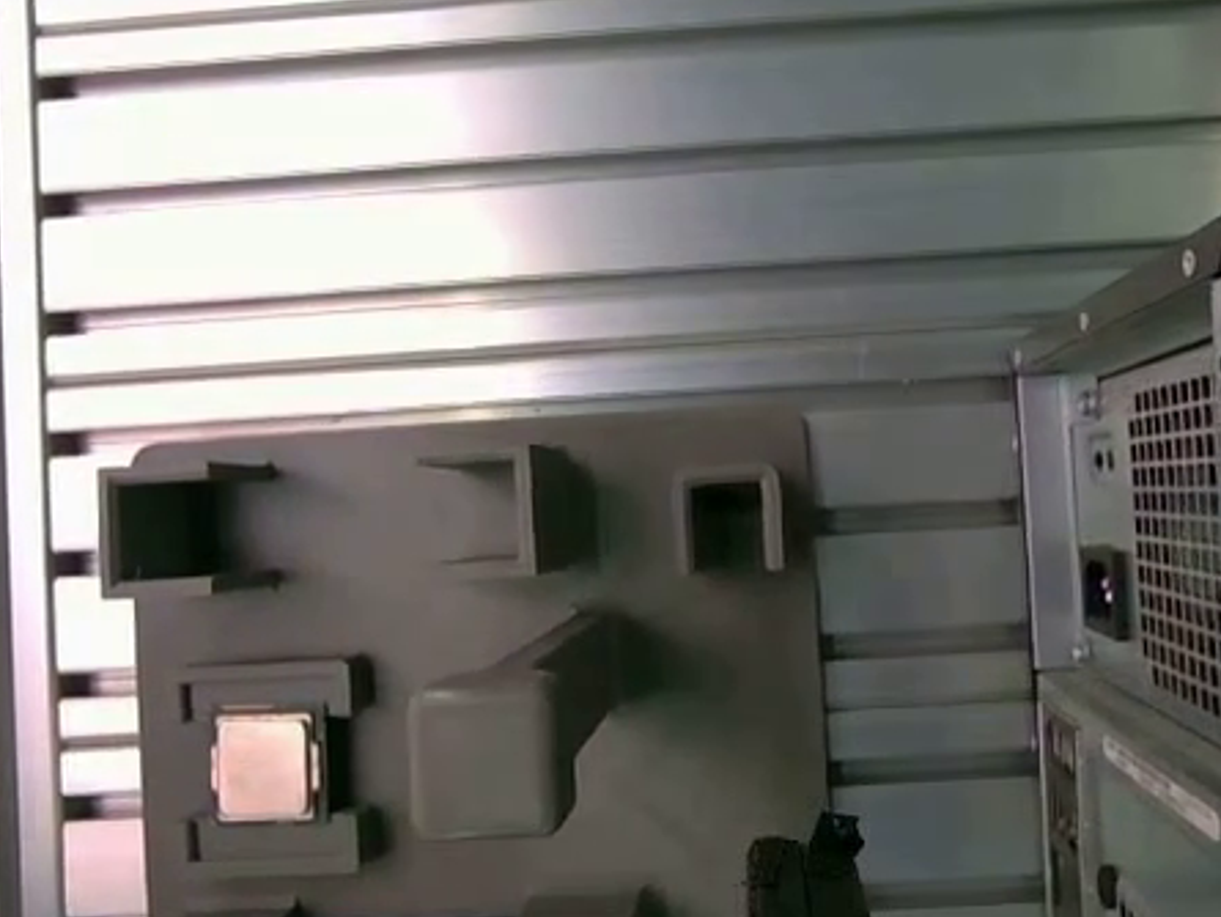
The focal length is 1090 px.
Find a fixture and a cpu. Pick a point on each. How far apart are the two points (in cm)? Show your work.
Fixture: at (687, 695), depth ≈ 34.4 cm
Cpu: at (267, 764), depth ≈ 33.4 cm
Difference in the image plane ≈ 13.1 cm
Depth difference = 34.4 − 33.4 = 1.0 cm
Straight-line distance = √(difference in the image plane² + depth difference²) = √(13.1² + 1.0²) = 13.1 cm
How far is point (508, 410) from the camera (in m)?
0.356
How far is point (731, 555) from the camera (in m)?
0.336
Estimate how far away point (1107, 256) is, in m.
0.349
